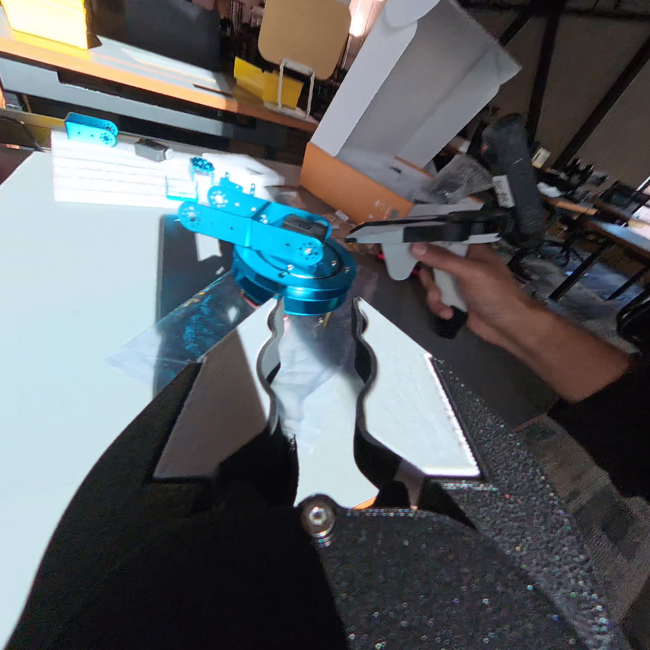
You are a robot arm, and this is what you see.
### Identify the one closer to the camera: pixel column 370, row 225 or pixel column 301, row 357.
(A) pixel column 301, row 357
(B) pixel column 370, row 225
(A)

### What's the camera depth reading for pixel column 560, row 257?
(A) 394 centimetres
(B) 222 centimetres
(A)

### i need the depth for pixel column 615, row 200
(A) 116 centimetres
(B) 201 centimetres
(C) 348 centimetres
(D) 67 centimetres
(C)

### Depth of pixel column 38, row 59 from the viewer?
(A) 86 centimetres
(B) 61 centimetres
(A)

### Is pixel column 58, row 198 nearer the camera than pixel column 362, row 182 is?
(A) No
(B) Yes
(B)

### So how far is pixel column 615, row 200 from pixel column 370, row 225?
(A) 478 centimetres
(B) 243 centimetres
(A)

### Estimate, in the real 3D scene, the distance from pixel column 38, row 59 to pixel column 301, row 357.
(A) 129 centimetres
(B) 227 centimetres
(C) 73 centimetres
(A)

